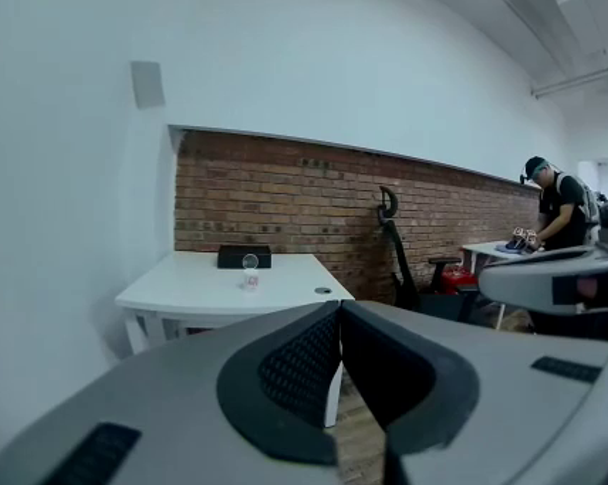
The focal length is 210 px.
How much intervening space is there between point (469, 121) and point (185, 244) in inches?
88.90

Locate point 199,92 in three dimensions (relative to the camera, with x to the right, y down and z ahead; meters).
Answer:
(-0.547, -0.709, 0.861)

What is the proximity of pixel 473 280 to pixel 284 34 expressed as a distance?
221.8 cm

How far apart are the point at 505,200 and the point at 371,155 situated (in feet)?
6.02

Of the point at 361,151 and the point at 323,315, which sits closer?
the point at 323,315

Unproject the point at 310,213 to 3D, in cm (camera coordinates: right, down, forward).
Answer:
(3.7, -17.3, 128.3)

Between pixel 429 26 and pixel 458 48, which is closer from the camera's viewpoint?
pixel 429 26

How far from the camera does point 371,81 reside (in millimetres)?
1026

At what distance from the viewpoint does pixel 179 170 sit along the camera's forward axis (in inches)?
42.24

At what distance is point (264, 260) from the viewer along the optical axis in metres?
1.03

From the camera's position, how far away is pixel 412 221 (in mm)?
1468

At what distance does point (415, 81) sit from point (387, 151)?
612 mm

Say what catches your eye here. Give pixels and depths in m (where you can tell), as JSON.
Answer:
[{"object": "lid", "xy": [323, 292], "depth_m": 0.814}, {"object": "container", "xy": [252, 280], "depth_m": 0.779}, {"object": "person", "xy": [558, 206]}]

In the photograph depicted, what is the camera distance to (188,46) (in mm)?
769

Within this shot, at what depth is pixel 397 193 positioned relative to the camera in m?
1.39

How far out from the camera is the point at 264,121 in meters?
0.97

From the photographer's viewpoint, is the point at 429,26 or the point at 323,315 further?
the point at 429,26

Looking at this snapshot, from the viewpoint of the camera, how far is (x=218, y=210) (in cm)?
116.6
